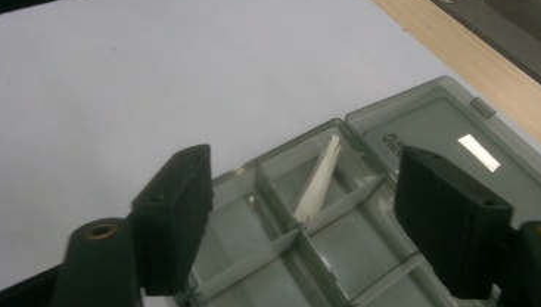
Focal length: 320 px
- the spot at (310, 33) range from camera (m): 0.314
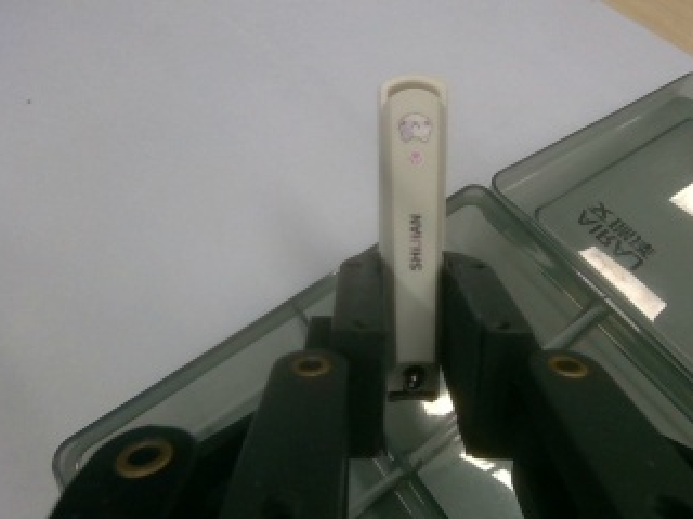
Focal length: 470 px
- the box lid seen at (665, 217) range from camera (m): 0.169
